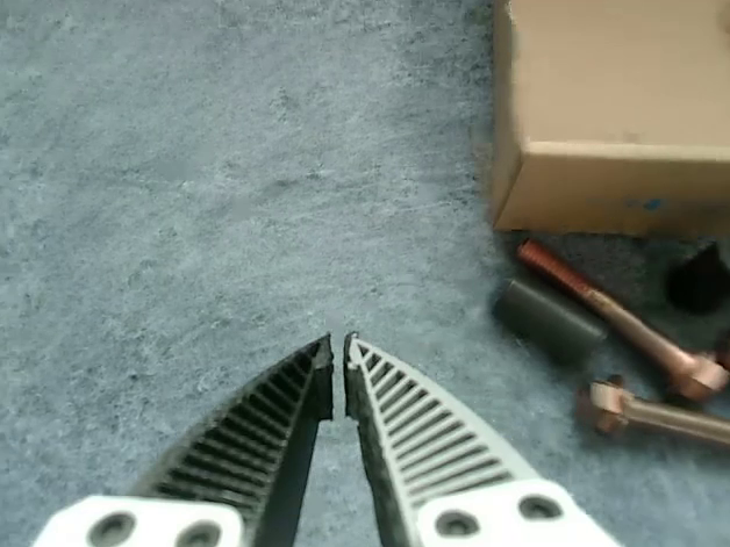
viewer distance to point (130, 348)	18.9 cm
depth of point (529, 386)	17.4 cm
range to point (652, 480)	16.2 cm
